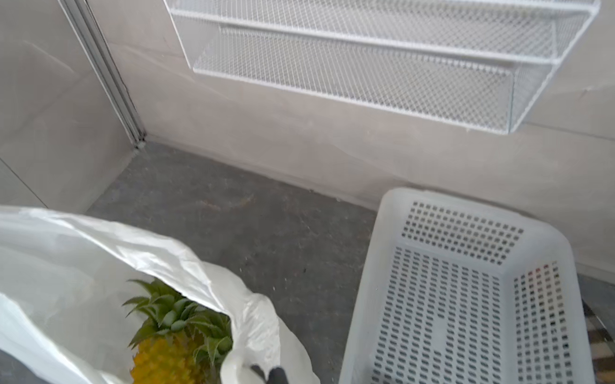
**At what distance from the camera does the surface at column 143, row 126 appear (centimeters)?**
80.7 centimeters

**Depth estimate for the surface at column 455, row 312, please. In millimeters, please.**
536 millimeters

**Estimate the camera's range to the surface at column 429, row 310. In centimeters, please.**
53.6 centimeters

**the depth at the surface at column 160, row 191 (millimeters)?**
679 millimeters

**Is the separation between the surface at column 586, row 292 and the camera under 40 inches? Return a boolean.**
true

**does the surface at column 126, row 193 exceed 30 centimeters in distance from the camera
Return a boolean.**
true

